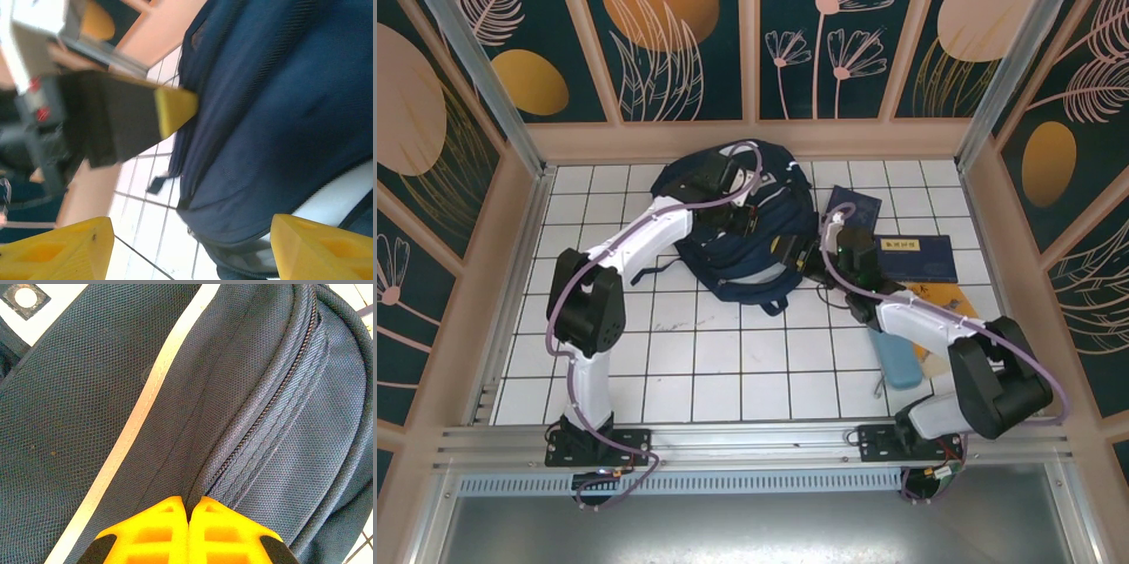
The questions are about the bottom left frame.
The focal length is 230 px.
Prompt: The point at <33, 326> vs the zip @ <274, 401>, which is nearer the lens?
Response: the zip @ <274, 401>

Prompt: what is distance between the point at <33, 326> and the zip @ <274, 401>
Response: 7.1 in

Prompt: Give me the depth of the point at <312, 505>.
Response: 4.1 in

Prompt: What distance is the point at <234, 395> from the camera at?
Response: 3.6 in

Prompt: Is the point at <29, 417> more in the foreground than the point at <195, 488>?
Response: nope

